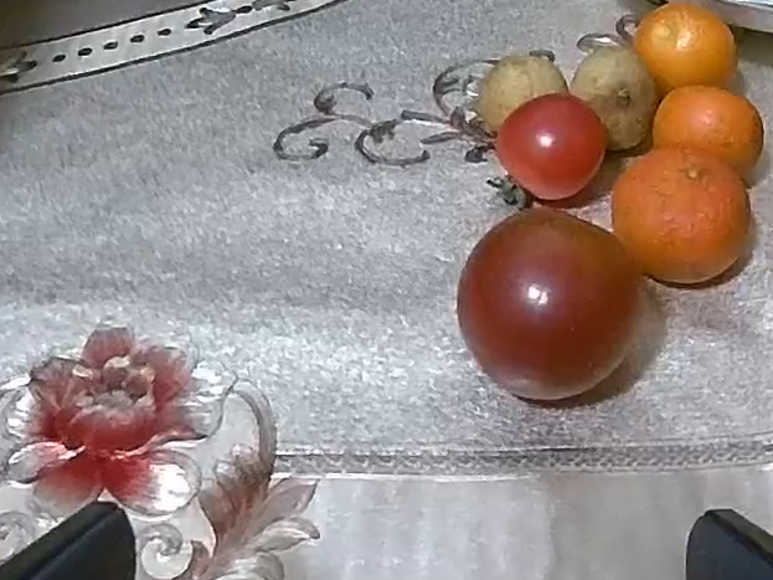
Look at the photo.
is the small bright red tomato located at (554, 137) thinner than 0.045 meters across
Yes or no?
Yes.

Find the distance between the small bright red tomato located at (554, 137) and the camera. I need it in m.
0.242 meters.

